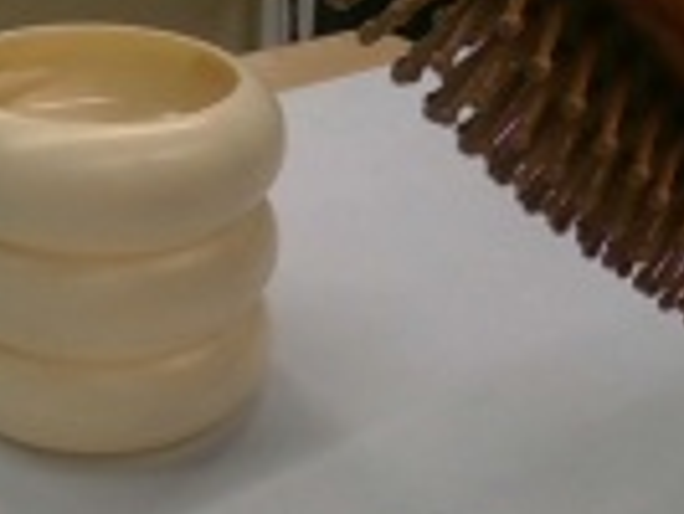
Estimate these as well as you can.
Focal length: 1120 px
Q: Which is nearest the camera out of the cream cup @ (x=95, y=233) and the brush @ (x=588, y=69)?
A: The brush.
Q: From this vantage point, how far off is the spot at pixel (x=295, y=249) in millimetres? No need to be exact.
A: 443mm.
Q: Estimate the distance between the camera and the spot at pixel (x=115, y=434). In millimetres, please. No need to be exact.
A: 308mm.
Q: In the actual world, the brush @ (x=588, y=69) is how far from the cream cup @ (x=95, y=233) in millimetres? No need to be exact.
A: 154mm.
